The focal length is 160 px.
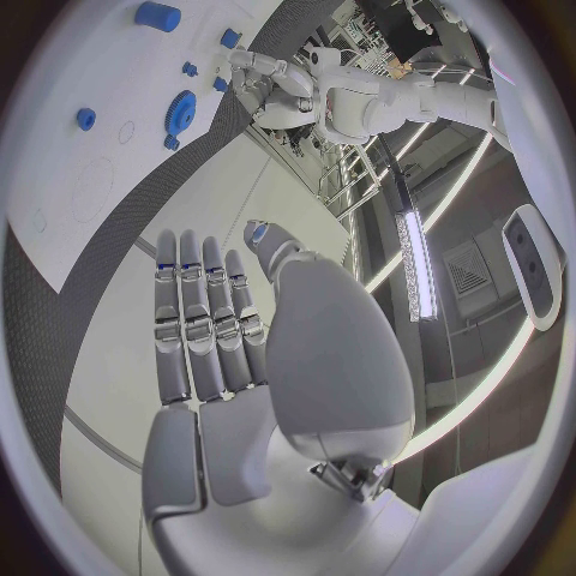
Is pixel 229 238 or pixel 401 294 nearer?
pixel 229 238

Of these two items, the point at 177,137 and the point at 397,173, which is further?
the point at 397,173

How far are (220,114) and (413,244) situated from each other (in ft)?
2.469

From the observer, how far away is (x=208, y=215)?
117.2 cm

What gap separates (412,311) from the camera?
20.07 inches

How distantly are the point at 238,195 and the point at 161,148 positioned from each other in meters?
1.226

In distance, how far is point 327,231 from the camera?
4.806 feet

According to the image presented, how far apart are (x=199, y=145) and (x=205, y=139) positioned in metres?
0.022

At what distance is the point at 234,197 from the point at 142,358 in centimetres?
120.4

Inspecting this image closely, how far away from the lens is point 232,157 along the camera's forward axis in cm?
113.2

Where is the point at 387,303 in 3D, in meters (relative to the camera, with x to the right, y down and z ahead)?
(1.767, 0.194, 2.452)

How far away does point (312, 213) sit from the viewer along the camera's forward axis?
1.399 meters

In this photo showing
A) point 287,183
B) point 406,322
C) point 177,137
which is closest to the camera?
point 177,137

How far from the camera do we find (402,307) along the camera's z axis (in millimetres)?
2288

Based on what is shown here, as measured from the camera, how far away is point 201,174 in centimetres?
102.4

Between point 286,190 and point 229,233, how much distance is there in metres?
0.576

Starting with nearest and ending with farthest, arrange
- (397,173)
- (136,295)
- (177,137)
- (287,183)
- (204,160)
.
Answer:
(177,137) < (204,160) < (397,173) < (136,295) < (287,183)

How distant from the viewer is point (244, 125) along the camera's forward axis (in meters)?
0.556

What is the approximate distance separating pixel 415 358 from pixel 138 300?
10.974 feet

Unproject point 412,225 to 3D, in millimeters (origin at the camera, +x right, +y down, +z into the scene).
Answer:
(534, -212, 533)

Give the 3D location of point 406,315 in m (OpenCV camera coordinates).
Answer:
(2.018, 0.345, 2.224)

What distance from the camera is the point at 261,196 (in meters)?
1.333
